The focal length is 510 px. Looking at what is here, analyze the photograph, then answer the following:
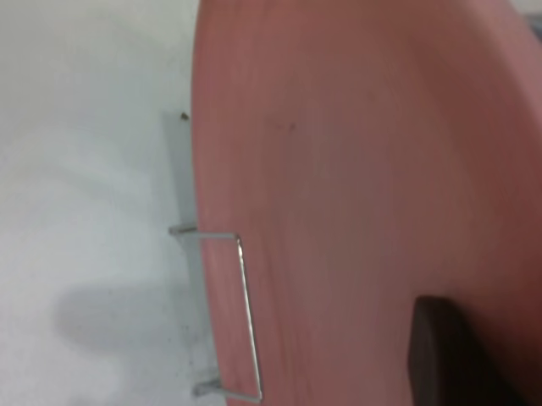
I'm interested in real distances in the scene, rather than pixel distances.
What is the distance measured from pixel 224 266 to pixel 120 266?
5.8 cm

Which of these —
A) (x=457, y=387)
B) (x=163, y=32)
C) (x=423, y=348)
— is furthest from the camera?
(x=163, y=32)

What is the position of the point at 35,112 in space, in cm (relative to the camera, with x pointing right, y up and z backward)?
(-12.2, 5.0, -27.4)

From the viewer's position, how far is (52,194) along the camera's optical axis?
10.64 inches

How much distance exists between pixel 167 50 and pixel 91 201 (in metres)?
0.101

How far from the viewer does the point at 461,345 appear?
10.0cm

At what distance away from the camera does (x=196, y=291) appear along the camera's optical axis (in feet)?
0.942

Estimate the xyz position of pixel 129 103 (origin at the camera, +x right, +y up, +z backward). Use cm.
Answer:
(-7.8, 5.9, -29.3)

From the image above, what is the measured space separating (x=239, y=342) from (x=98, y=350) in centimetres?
7.2

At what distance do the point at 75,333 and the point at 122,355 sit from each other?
0.085ft

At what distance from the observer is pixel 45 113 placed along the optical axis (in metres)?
0.276

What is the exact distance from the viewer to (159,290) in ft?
0.921

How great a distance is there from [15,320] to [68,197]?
0.216 feet

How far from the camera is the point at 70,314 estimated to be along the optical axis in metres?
0.263

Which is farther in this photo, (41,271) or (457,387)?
(41,271)

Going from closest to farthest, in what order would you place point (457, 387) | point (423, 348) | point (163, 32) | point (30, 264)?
point (457, 387) < point (423, 348) < point (30, 264) < point (163, 32)

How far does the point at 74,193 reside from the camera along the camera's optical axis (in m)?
0.274

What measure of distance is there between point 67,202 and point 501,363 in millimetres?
227

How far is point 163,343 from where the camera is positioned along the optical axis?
276mm

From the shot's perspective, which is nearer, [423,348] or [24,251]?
[423,348]

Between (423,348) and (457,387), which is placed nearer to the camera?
(457,387)

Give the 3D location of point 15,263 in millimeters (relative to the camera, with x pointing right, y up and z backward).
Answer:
(-125, -28, -258)

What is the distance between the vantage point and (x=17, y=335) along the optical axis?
0.253 metres
